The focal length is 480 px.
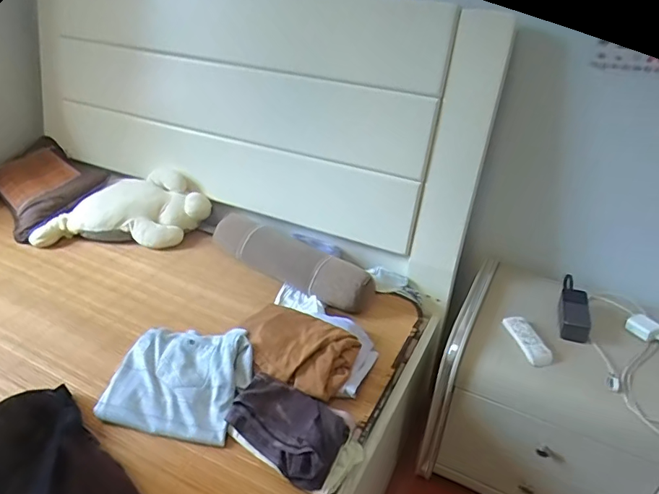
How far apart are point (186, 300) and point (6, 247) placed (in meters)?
0.567

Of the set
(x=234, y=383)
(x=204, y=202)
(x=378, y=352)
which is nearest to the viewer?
(x=234, y=383)

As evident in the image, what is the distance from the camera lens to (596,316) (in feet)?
3.604

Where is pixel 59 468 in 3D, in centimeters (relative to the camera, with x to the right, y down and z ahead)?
(-35.8, 29.4, 63.4)

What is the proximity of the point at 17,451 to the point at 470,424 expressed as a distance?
816mm

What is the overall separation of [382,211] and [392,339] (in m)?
0.326

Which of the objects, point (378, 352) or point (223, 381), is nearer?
point (223, 381)

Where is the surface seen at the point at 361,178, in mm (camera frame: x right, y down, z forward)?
(80, -172, 1188)

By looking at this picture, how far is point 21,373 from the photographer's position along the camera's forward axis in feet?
3.084

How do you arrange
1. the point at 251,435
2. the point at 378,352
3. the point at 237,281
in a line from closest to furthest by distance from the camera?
the point at 251,435, the point at 378,352, the point at 237,281

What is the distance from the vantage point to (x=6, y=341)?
3.316 ft

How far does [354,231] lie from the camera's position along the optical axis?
1.256 meters

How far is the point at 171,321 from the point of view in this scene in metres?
1.093

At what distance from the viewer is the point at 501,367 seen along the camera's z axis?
3.313 feet

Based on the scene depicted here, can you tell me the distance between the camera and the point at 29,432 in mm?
644

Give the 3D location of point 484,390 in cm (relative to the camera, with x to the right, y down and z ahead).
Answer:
(32.5, 30.1, 100.1)

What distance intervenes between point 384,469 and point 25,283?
1019 mm

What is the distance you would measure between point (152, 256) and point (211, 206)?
0.223 meters

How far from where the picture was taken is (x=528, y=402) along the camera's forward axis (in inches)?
38.26

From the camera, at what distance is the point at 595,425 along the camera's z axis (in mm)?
926

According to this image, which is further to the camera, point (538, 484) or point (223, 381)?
point (538, 484)

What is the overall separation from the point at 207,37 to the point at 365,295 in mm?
965

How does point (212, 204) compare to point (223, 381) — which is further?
point (212, 204)
